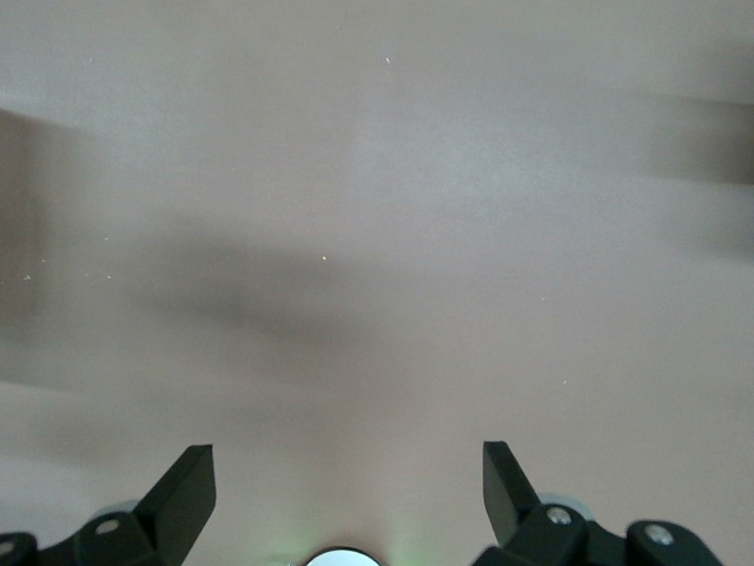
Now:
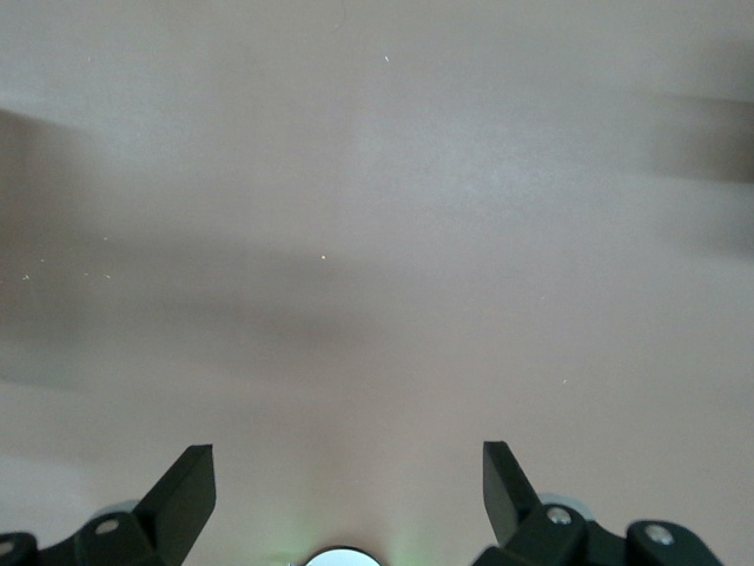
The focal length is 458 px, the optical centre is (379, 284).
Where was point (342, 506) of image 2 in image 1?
[342, 506]
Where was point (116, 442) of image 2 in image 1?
[116, 443]
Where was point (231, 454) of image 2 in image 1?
[232, 455]
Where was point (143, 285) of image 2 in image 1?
[143, 286]
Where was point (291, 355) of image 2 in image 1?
[292, 356]
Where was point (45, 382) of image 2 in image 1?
[45, 382]
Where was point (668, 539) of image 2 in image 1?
on the gripper
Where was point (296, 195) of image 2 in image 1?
[297, 195]
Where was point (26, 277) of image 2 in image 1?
[27, 277]
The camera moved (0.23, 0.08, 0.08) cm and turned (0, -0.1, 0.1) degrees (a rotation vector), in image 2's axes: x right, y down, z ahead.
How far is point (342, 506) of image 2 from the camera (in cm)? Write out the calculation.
Match in image 1: (342, 506)
Lens distortion: small
Corrected for the turn = (342, 506) rotated by (0, 0.1, -0.1) degrees = (343, 506)
Parallax in x = 343 - 342 = 1 px, too small to triangulate
Depth ≈ 70.9 cm
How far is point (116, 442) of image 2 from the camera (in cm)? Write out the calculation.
Match in image 1: (116, 443)
Lens distortion: small
Corrected for the turn = (116, 443) rotated by (0, 0.1, -0.1) degrees = (117, 443)
Parallax in x = 117 - 116 = 1 px, too small to triangulate
Depth ≈ 70.7 cm
